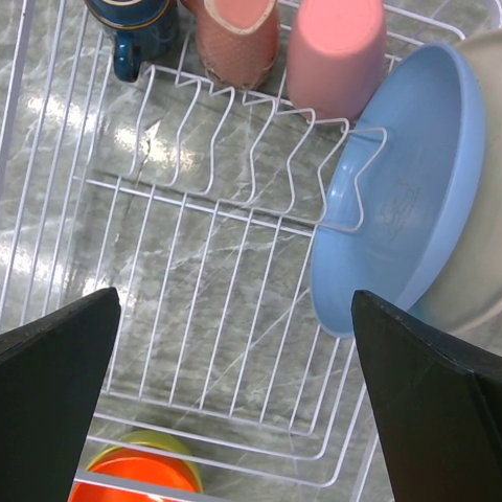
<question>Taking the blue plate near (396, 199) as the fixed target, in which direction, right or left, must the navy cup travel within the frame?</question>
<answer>right</answer>
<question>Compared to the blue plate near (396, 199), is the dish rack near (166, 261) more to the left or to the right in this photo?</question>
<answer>left</answer>
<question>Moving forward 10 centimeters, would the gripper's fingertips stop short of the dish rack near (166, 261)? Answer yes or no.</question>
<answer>yes</answer>
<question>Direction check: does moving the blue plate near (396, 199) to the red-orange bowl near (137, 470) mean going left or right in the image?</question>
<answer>left</answer>
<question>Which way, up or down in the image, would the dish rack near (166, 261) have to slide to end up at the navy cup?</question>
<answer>up</answer>
